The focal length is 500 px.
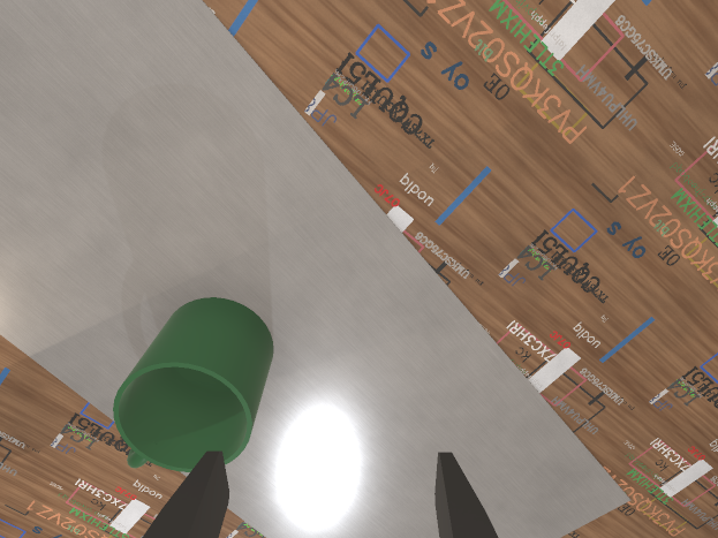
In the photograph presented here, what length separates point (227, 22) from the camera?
28.0cm

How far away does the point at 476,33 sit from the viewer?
0.926ft

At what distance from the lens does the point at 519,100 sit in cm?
29.6

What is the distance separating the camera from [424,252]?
0.334 metres

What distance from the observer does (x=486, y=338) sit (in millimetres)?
359

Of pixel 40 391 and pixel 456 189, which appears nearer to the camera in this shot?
pixel 456 189

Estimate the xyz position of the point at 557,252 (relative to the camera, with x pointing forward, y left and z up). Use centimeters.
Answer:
(33.4, -13.3, 1.1)

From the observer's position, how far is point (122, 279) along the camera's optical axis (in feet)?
1.118

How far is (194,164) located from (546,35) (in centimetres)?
22.0

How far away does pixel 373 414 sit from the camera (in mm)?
386

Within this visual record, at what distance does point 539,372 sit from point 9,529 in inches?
18.40

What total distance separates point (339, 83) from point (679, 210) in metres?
0.232

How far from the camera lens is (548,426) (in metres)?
0.390

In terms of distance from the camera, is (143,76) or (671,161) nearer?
(143,76)

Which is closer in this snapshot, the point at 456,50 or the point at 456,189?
the point at 456,50

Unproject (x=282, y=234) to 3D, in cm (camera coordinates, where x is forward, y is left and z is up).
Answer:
(32.8, 5.0, 2.3)

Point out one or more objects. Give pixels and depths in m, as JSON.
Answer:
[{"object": "mug", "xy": [194, 400], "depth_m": 0.357}]

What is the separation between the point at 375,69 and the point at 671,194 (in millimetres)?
204
